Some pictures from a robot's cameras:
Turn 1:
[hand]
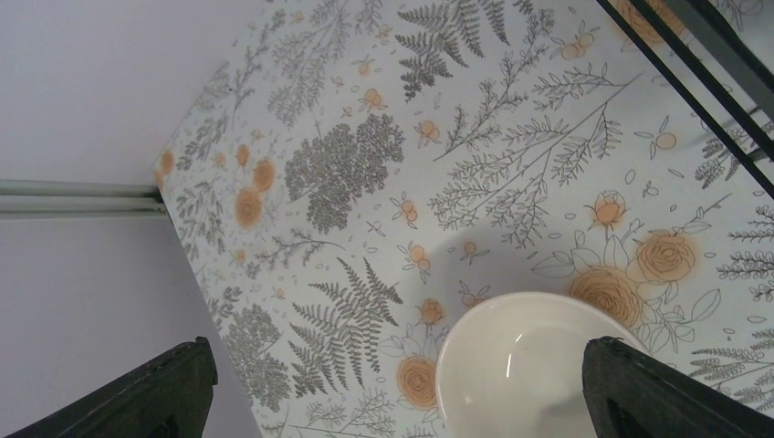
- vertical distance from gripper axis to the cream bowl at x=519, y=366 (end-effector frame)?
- 12.0 cm down.
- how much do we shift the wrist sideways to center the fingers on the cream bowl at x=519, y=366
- 8.0 cm to the right.
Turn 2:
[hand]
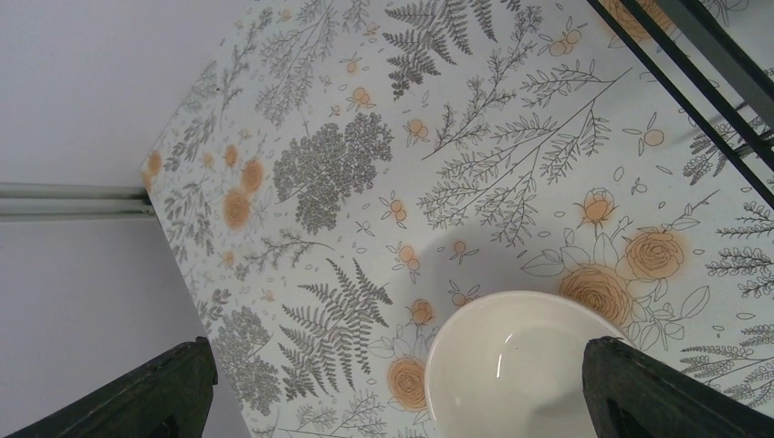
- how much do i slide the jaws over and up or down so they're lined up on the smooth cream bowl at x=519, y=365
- 7.9 cm to the right, 11.7 cm down.
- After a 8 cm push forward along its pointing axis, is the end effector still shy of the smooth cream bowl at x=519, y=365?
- Yes.
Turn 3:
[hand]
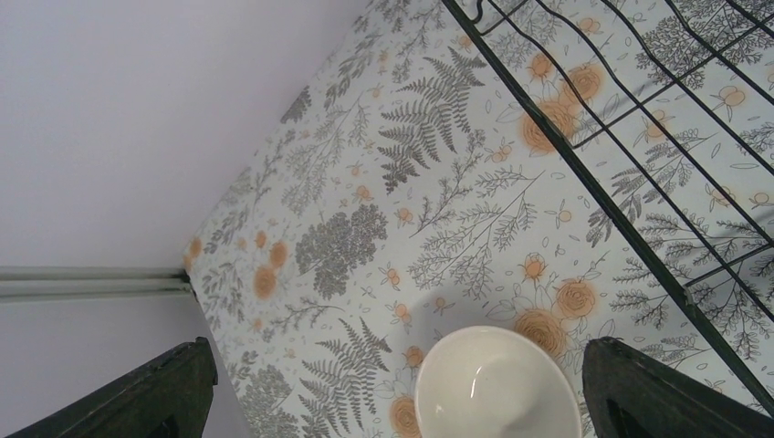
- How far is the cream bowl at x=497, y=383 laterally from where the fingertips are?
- 8.4 cm to the right.
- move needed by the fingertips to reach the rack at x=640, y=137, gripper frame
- 18.4 cm to the right, 0.2 cm up, 22.3 cm forward.
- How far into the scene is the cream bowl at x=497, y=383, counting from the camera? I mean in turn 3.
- 31.7 cm.
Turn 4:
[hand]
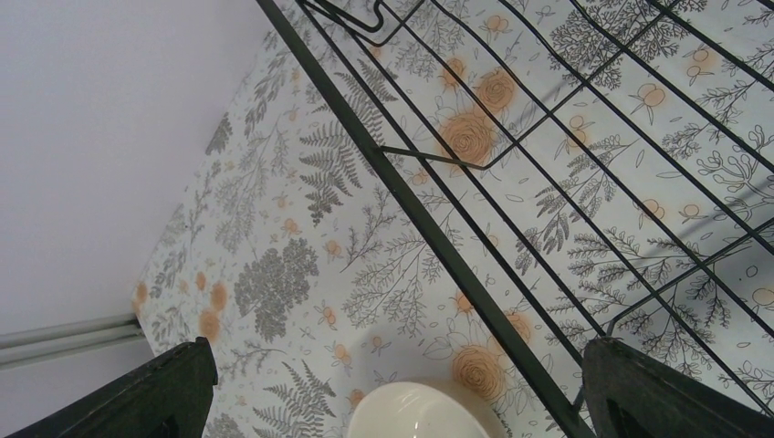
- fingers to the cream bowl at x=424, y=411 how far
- 22.8 cm.
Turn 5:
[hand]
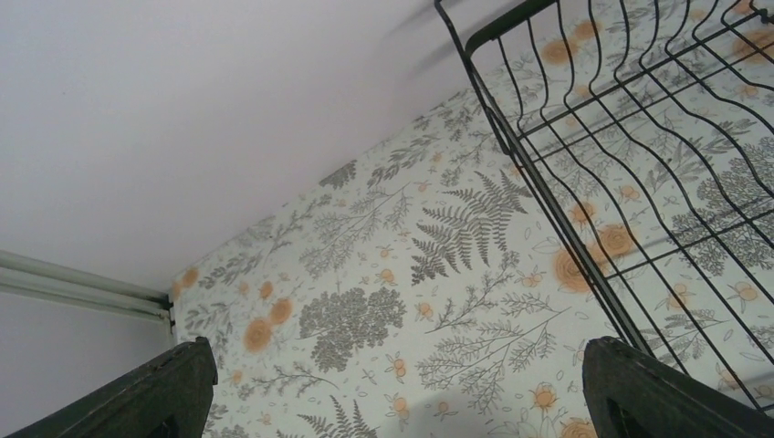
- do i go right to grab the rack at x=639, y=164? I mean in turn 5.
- Yes.
